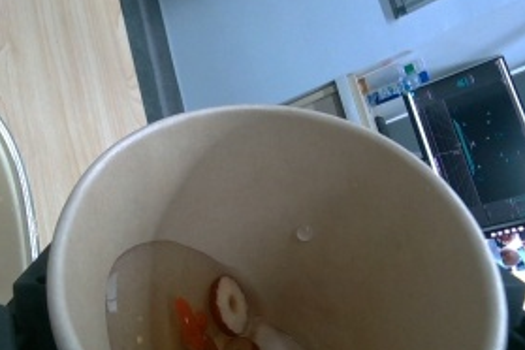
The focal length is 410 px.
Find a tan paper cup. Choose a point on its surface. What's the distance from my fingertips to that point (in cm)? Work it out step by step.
Where the fingertips would meet: pixel (245, 232), depth ≈ 11.2 cm
Tan paper cup: pixel (271, 189), depth ≈ 11.4 cm
Ahead = object depth - fingertip depth = 11.4 - 11.2 = 0.2 cm
Right of the fingertips ≈ 0.7 cm
Down from the fingertips ≈ -1.2 cm
Distance = √(ahead² + right² + down²) = √(0.2² + 0.7² + (-1.2)²) = 1.4 cm
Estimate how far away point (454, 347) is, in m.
0.072
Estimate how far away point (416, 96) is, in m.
1.648
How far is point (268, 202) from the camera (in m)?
0.117
